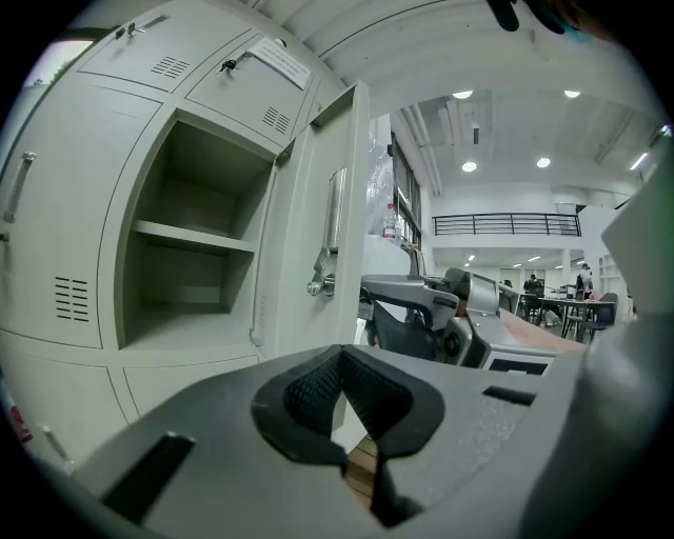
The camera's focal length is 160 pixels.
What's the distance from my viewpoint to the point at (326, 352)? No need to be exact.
9 centimeters
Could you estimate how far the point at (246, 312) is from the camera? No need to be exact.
37 centimeters
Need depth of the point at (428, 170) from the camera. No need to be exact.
447 centimeters
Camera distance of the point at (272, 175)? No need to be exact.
31 centimeters
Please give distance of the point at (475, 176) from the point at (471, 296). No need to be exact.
714 centimeters
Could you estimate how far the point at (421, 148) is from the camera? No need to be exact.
371 centimeters
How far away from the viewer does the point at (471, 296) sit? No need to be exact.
11 centimeters
